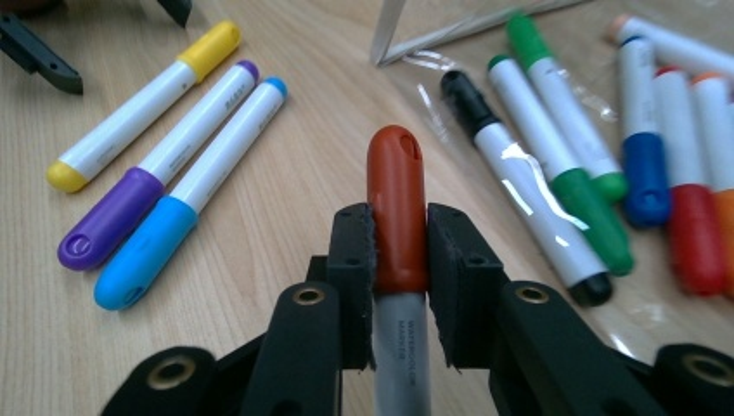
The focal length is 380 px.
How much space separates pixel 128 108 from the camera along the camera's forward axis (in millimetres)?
189

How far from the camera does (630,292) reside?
5.85 inches

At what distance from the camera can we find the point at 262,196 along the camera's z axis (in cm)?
17.6

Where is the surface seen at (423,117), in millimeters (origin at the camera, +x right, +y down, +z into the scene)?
(31, -50, 204)

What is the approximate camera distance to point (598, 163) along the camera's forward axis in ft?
0.55

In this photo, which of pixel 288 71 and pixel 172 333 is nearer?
pixel 172 333

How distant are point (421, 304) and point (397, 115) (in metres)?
0.14

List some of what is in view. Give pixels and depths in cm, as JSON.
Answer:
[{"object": "red marker", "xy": [395, 208], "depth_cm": 10.1}]

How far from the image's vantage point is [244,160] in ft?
0.62

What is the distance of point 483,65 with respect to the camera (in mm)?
228

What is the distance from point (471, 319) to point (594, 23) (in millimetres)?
267

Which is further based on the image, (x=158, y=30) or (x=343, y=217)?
(x=158, y=30)

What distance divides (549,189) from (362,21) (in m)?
0.17

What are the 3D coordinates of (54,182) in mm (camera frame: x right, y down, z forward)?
(-140, -12, 168)

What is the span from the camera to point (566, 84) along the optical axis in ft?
0.64

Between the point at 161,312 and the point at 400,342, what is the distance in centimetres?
10.5

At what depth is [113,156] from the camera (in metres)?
0.18

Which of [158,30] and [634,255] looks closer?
[634,255]
